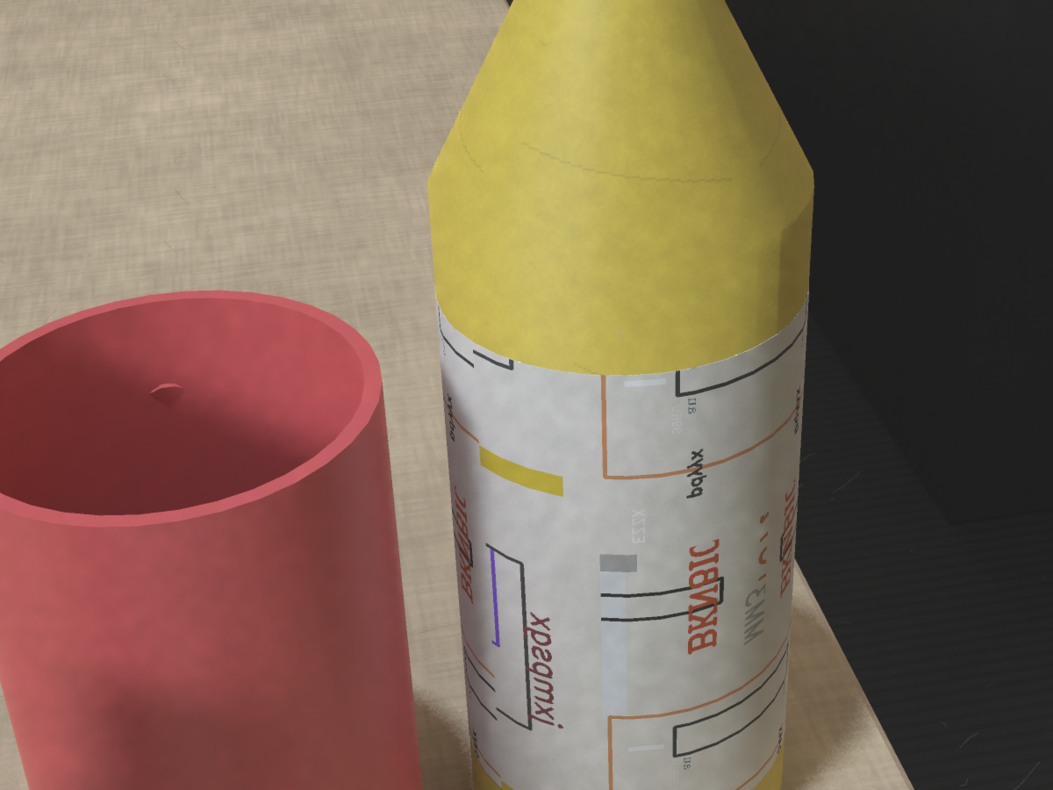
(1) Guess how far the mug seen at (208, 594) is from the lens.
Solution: The distance between the lens and the mug seen at (208, 594) is 27.2 centimetres.
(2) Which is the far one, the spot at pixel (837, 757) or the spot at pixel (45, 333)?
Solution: Ranking the spot at pixel (837, 757) and the spot at pixel (45, 333) by depth, the farther comes out as the spot at pixel (837, 757).
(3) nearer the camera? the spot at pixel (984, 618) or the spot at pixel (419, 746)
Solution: Of the two, the spot at pixel (984, 618) and the spot at pixel (419, 746), the one nearest the camera is the spot at pixel (419, 746).
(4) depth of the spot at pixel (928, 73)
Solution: Measured from the camera, the spot at pixel (928, 73) is 144.9 centimetres away.
